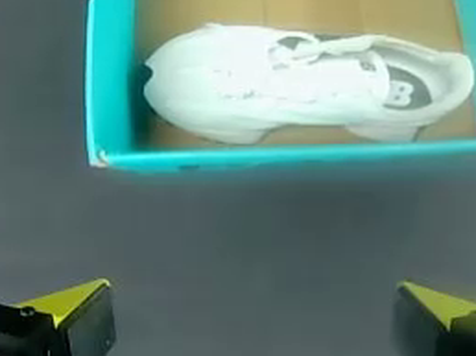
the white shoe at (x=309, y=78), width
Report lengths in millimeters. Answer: 76 mm
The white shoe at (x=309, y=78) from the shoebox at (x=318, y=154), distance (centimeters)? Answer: 8.9 cm
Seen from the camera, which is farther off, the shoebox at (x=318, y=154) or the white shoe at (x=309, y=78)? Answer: the white shoe
